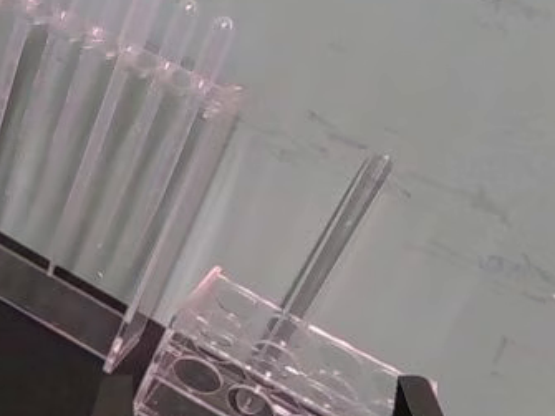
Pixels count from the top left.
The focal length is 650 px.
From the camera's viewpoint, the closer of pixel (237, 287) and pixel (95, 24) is pixel (95, 24).
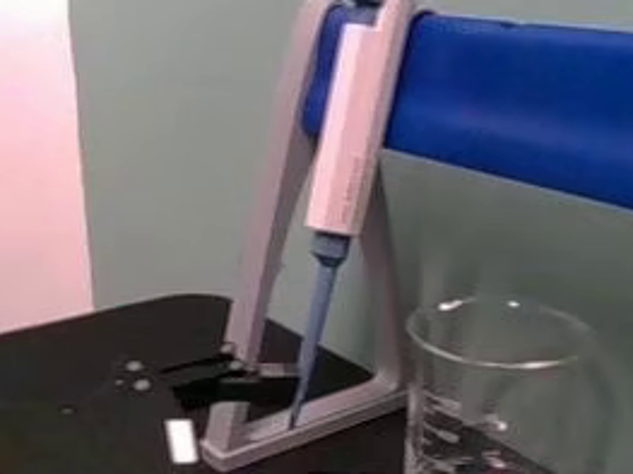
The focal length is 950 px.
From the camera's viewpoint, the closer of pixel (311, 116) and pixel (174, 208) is pixel (311, 116).
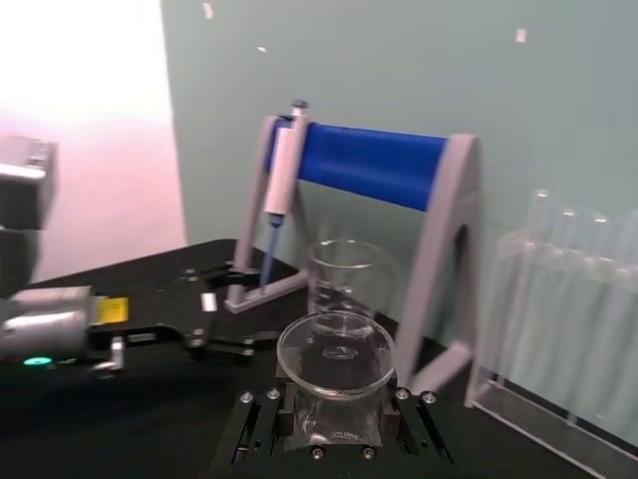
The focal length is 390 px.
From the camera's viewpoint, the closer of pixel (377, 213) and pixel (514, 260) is pixel (514, 260).
